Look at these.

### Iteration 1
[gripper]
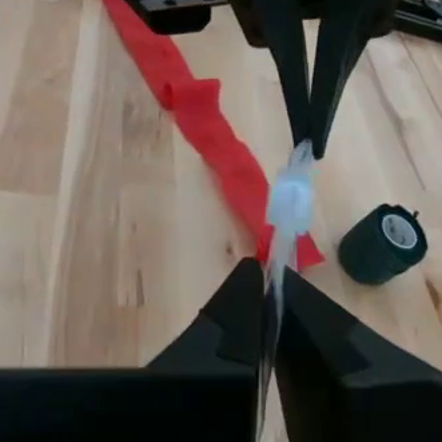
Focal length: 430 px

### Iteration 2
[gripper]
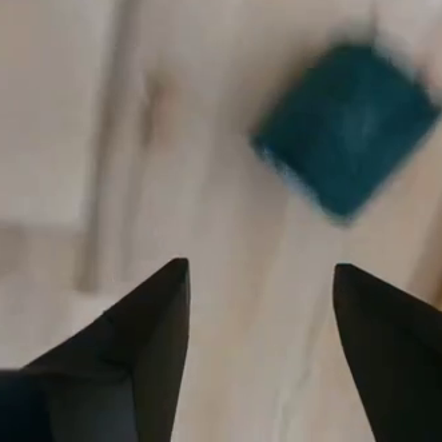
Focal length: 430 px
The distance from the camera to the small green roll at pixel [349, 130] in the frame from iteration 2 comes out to 16.4 centimetres.
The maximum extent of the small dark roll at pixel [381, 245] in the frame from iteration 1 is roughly 6.9 centimetres.
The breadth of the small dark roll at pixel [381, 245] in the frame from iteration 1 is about 4.9 centimetres.
